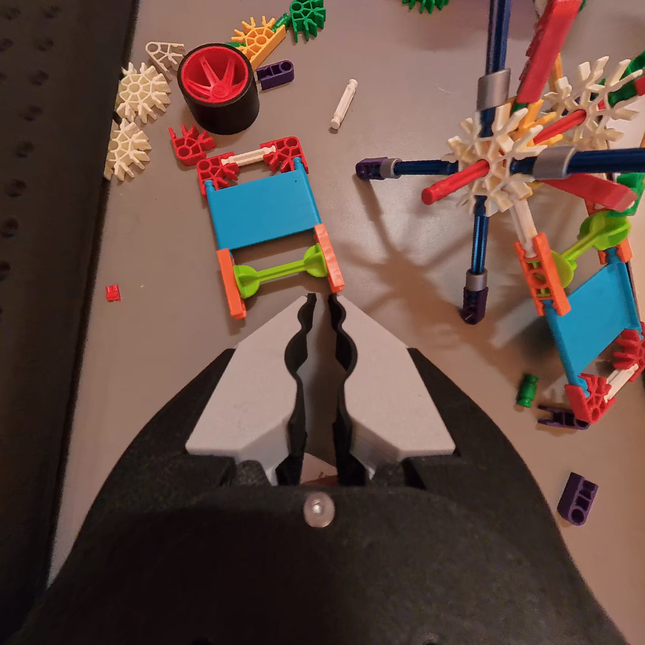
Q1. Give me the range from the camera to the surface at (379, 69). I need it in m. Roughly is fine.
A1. 0.18 metres

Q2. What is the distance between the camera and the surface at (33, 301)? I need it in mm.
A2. 132 millimetres

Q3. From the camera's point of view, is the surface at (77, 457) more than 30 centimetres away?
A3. No

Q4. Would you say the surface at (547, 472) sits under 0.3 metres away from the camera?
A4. Yes

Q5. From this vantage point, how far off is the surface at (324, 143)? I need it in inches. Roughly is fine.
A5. 7 inches

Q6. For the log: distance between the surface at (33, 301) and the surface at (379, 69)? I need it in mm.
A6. 244 millimetres

